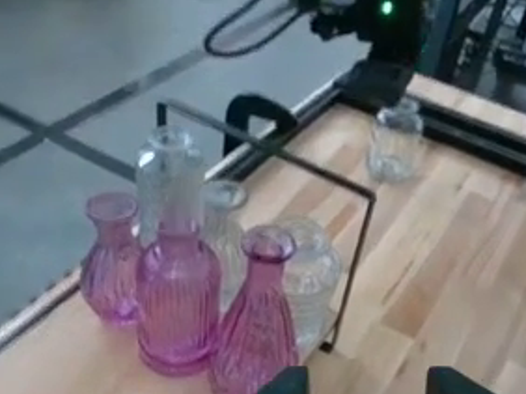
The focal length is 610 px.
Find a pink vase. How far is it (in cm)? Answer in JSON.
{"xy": [256, 337], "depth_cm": 42.4}
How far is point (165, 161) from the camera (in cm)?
45.9
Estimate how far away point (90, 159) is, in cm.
215.1
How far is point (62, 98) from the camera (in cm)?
240.2
